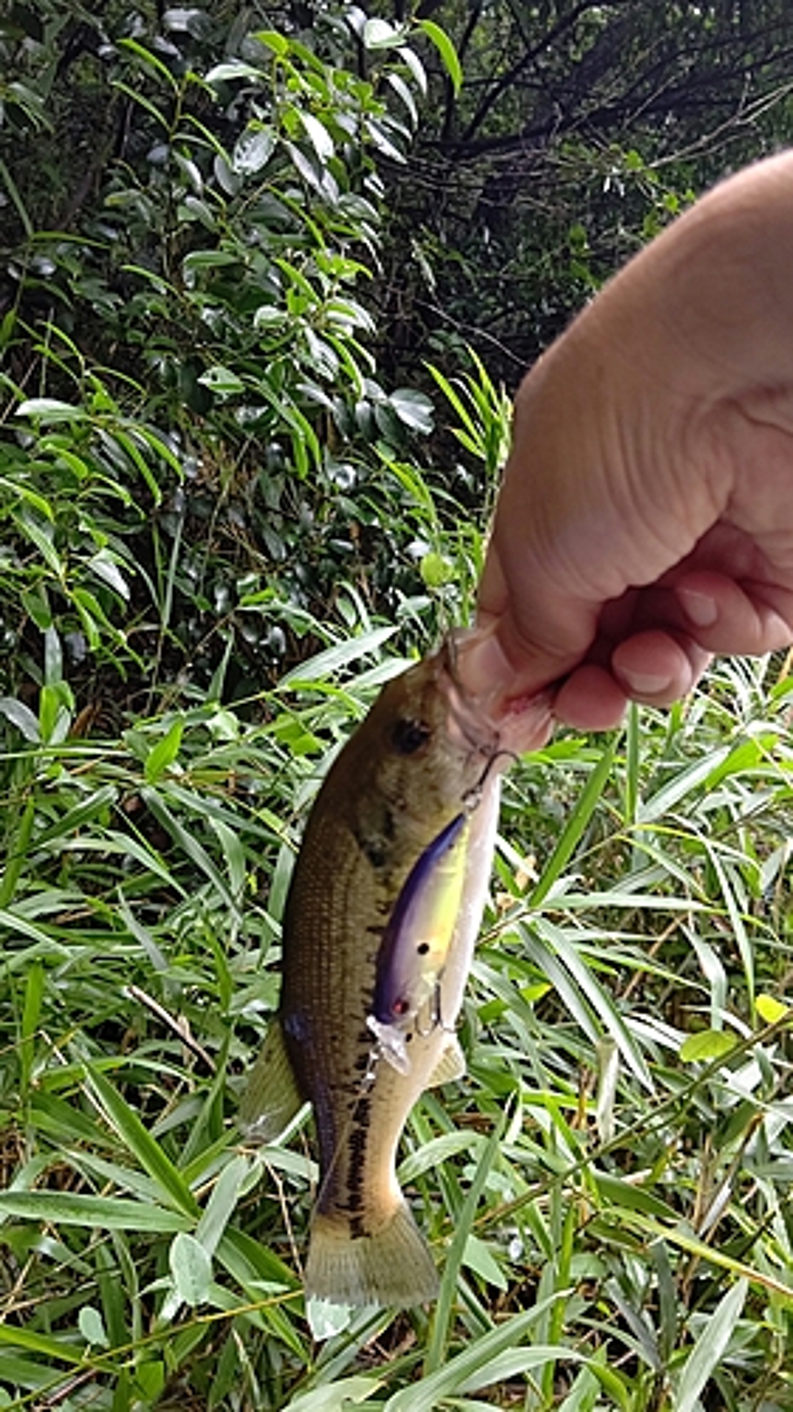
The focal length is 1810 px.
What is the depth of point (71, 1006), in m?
0.75
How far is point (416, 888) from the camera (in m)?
0.56
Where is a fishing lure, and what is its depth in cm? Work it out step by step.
Position in the image: (419, 944)
Edge pixels: (388, 1060), (458, 814)
Size in the image = √((458 - 388)² + (1060 - 814)²) = 256 px
True size ≈ 8.0 cm
Depth = focal length × true size / size in the image = 1810 × 8.0 / 256 = 56.6 cm
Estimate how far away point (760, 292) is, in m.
0.48
